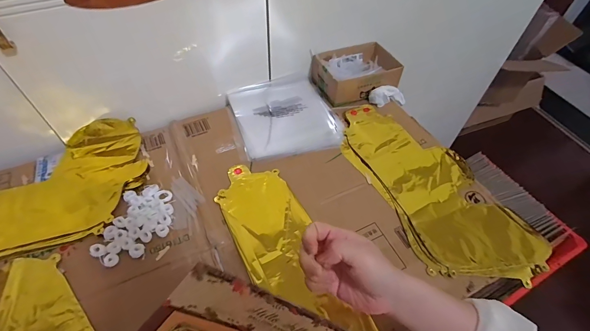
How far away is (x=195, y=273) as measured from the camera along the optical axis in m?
0.244

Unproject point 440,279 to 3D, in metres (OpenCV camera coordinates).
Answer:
(0.237, 0.186, 0.509)

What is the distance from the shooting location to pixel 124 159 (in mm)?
616

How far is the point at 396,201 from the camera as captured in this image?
58.9cm

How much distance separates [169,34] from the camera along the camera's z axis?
61.5cm

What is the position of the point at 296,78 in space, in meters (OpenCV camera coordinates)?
(0.003, -0.217, 0.780)

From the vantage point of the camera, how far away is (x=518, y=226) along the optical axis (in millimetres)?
580

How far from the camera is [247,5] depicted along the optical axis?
2.152ft

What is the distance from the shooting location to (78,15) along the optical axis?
1.743 ft

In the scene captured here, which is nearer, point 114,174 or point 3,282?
point 3,282

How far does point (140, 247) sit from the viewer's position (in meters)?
0.510

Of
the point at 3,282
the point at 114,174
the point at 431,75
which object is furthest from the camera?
the point at 431,75

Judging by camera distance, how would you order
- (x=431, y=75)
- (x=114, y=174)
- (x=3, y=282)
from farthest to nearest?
(x=431, y=75)
(x=114, y=174)
(x=3, y=282)

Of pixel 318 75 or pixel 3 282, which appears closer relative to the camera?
pixel 3 282

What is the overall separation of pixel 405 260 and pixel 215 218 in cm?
33.4

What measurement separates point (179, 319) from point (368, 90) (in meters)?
0.644

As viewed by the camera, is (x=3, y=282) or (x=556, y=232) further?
(x=556, y=232)

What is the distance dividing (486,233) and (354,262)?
40.3 centimetres

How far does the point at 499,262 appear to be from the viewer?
535mm

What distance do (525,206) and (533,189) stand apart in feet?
4.587

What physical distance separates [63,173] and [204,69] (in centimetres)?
34.4

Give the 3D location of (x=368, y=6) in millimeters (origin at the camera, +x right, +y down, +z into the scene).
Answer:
(320, -690, 1351)

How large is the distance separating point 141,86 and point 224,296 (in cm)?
53.1
